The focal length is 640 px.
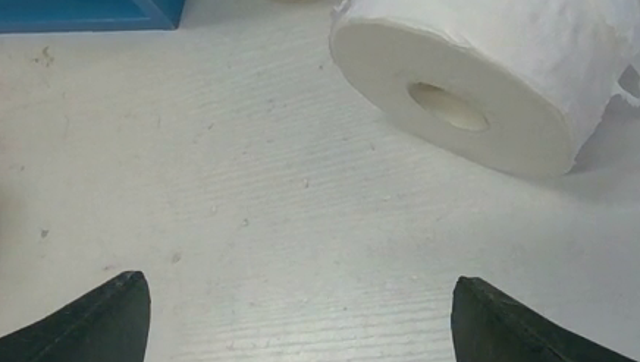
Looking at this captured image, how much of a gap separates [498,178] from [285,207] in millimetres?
107

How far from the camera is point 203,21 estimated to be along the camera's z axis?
39.4 cm

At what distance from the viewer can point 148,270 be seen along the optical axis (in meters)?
0.344

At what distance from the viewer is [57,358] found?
9.3cm

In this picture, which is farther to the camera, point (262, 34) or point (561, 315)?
point (262, 34)

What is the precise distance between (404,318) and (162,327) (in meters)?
0.128

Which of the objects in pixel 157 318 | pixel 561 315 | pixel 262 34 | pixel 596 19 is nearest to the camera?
pixel 596 19

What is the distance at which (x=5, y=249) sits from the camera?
0.381 metres

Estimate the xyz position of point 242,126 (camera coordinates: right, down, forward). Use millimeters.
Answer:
(-43, -30, 357)

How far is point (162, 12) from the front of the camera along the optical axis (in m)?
0.383

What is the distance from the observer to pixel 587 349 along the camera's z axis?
0.100m

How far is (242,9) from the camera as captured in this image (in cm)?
38.7

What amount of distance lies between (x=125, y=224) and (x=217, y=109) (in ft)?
0.277

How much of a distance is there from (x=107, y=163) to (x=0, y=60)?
134 mm

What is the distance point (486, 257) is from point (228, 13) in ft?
0.700

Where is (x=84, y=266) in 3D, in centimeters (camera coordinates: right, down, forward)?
(-13.4, 4.9, 35.9)

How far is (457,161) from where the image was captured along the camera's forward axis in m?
0.311

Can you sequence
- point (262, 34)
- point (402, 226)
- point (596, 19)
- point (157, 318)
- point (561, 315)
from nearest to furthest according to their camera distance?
point (596, 19), point (561, 315), point (402, 226), point (157, 318), point (262, 34)

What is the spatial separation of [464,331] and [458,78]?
0.117 m

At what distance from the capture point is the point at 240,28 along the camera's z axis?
383mm

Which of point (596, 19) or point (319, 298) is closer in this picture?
point (596, 19)

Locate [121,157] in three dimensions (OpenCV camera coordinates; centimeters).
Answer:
(-11.8, -1.4, 37.7)

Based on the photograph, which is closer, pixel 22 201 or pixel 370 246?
pixel 370 246
